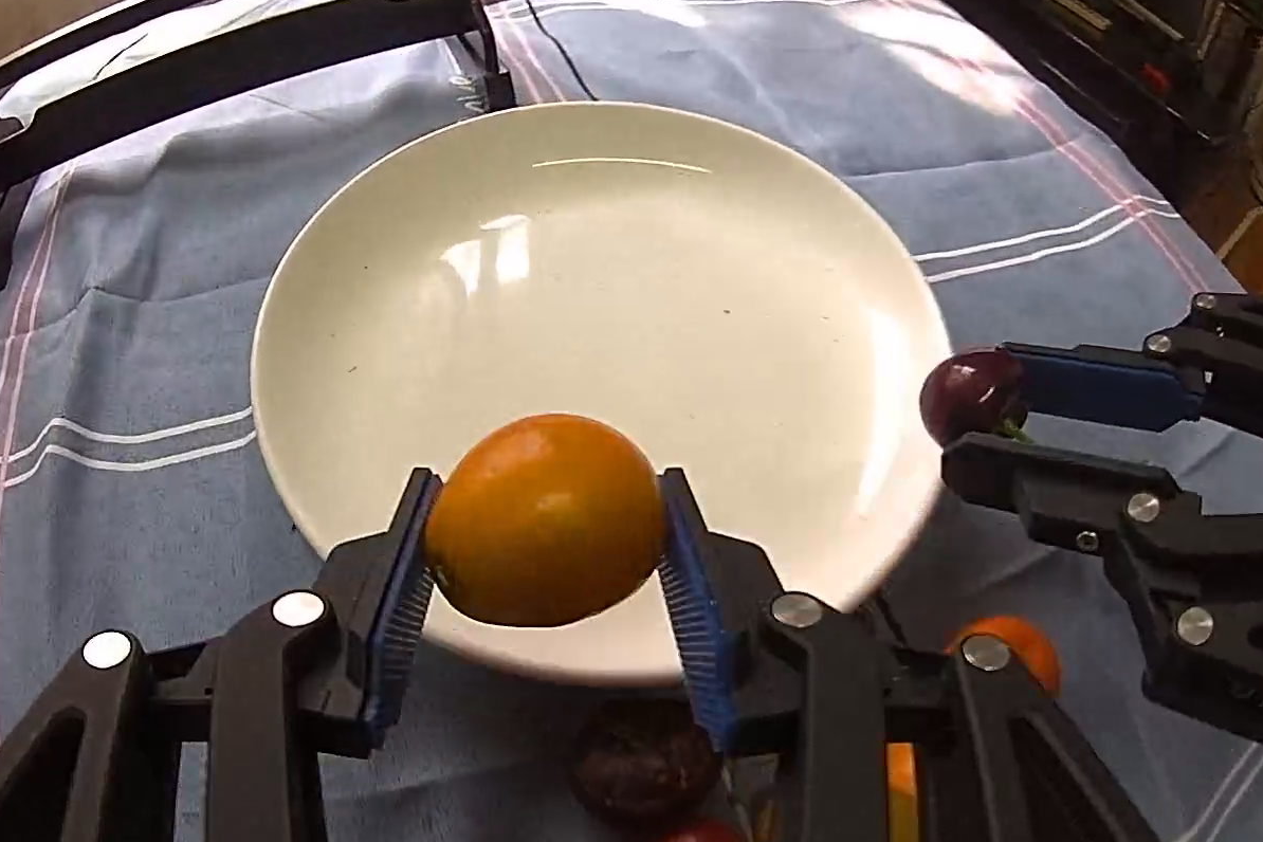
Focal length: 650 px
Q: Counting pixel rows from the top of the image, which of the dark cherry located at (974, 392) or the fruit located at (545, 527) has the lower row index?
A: The dark cherry
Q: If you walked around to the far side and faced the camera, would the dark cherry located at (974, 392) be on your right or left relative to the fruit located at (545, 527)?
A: Left
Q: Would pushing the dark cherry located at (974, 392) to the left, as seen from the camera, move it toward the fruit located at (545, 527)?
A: Yes
